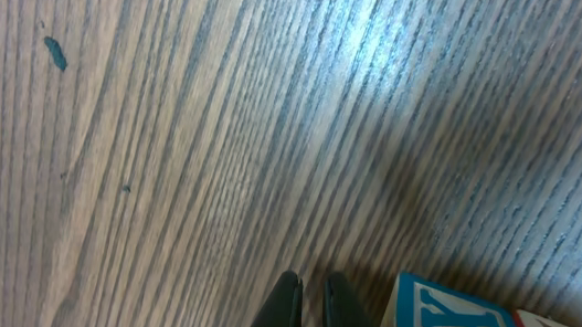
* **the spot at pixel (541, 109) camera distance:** 8.3 cm.
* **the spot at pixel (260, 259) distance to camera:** 11.6 cm.
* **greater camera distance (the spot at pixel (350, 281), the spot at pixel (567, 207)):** The spot at pixel (350, 281).
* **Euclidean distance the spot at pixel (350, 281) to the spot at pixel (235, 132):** 5.7 cm.
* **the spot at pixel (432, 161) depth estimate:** 9.3 cm.
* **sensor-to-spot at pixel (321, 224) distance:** 10.7 cm.
